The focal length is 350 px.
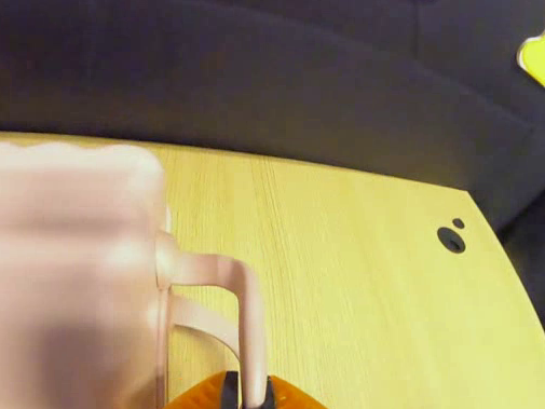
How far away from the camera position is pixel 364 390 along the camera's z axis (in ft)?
0.973

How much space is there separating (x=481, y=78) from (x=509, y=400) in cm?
48.2

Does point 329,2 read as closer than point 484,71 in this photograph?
Yes

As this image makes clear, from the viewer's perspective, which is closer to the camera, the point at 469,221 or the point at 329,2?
the point at 329,2

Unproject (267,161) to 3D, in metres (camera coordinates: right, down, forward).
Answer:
(-0.008, -0.074, 0.521)

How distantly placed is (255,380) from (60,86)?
1.228 ft

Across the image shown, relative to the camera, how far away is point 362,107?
0.403 meters

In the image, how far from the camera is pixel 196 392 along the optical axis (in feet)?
0.368

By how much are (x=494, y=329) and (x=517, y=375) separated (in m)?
0.091

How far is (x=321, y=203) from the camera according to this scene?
48.5 cm

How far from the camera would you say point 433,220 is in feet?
1.744

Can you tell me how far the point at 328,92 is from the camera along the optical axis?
14.86 inches

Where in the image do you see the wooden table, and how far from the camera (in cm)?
(381,281), 41.2 cm

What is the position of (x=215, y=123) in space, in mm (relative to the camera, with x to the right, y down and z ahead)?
(-68, -112, 410)

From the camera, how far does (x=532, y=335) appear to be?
40.5 centimetres

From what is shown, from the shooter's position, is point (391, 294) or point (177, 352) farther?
point (391, 294)

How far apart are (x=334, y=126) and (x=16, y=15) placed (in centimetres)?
39.3

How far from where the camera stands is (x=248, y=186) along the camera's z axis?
0.469 metres
